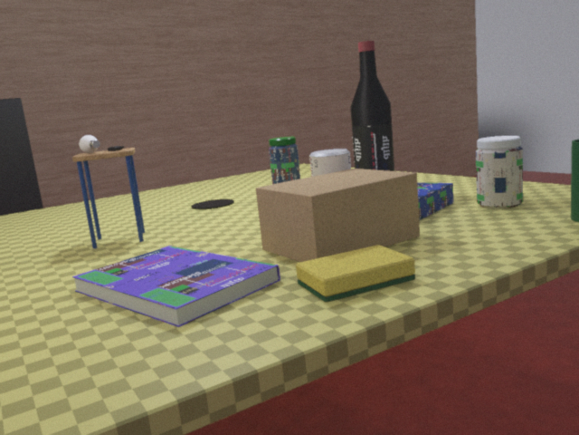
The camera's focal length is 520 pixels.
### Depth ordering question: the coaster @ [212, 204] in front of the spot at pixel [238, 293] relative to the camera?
Nope.

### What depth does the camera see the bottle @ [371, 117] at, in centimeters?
96.3 cm.

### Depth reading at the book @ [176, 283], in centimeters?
59.2 cm.

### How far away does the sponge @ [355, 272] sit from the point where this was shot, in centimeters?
55.1 cm.

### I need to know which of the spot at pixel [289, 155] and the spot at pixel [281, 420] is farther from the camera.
The spot at pixel [281, 420].

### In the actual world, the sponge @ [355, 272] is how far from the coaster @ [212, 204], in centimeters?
66.4 cm.

